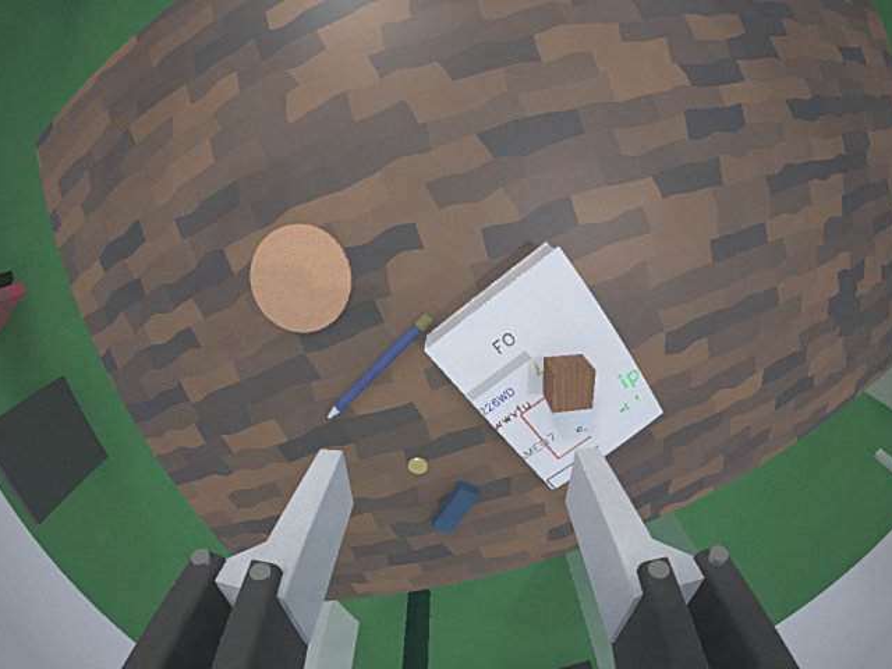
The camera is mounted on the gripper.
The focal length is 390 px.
1. Does the hand's line of travel pass the cube at pixel (x=569, y=382) at a distance of 3.3 cm or less?
No
2. What move in the plane perpendicular to the gripper's axis makes the tool tip face the block at pixel (x=455, y=506) head-on (centimeters)?
0.1 cm to the left and 19.1 cm down in the gripper's own frame.
3. how far till the fingertips are even with the pen
(in centimeters)
18.9 cm from the fingertips.
4. The block at pixel (x=455, y=506) — how far ahead of the fingertips along the approach axis (centimeters)?
Approximately 18.5 cm.
5. Could you estimate how far the coaster at pixel (x=301, y=278) is from the fingertips of the gripper (centimeters)?
Approximately 22.9 cm.
6. In this image, how far are the gripper's fingertips from the coin at pixel (x=417, y=466) (centimeters)?
24.9 cm, roughly.
7. my fingertips and the spot at pixel (x=404, y=163), less than 42 cm apart?
Yes
